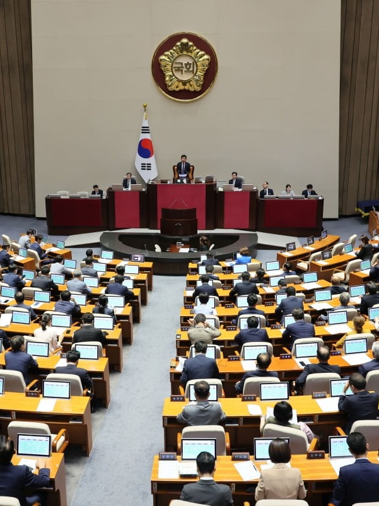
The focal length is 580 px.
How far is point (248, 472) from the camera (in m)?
5.324
